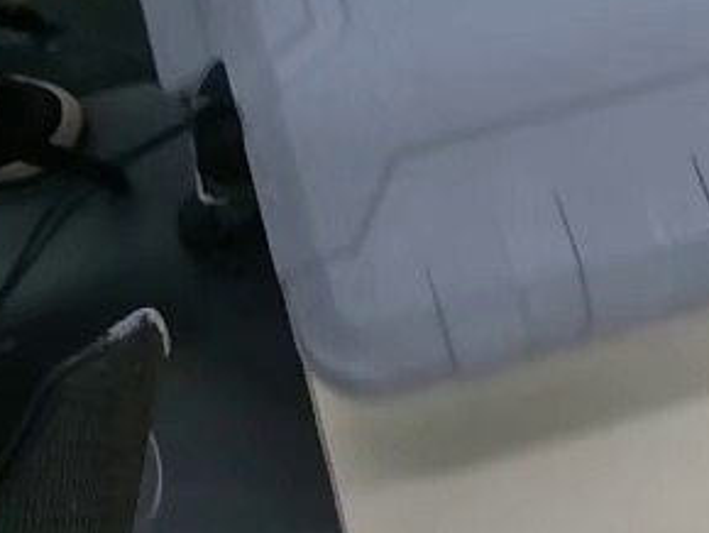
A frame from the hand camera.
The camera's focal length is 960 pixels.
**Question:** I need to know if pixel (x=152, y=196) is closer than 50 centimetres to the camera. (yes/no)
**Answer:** no

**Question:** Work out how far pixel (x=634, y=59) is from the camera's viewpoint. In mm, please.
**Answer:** 174 millimetres

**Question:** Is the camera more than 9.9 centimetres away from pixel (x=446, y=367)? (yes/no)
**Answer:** yes

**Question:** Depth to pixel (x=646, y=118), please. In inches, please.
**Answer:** 6.8 inches

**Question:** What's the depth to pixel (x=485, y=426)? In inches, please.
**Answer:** 7.7 inches

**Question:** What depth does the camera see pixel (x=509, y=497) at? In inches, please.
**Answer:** 7.6 inches

